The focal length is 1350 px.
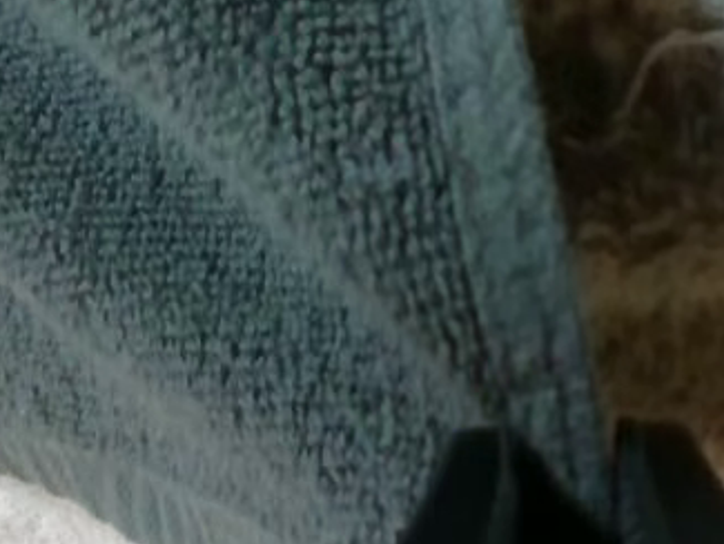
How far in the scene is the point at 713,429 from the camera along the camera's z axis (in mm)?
143

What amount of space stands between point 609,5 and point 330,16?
1.15 inches

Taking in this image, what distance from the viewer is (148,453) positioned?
183 millimetres

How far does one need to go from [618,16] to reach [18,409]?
0.113m

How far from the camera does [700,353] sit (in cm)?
14.1

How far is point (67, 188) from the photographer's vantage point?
0.541 feet

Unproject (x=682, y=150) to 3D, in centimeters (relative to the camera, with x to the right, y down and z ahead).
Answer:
(3.2, -1.2, 13.4)

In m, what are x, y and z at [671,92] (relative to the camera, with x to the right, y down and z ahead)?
(0.031, -0.018, 0.132)

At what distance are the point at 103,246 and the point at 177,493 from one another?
3.9 centimetres

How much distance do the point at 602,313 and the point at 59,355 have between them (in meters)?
0.076

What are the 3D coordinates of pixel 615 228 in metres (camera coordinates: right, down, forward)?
(0.027, -0.005, 0.142)

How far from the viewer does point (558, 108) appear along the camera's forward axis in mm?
141

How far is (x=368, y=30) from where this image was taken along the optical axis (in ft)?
0.399

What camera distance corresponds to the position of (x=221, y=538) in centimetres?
18.4

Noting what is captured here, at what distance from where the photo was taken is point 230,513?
176 mm

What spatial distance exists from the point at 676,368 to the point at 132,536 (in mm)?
99

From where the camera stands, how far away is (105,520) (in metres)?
0.213
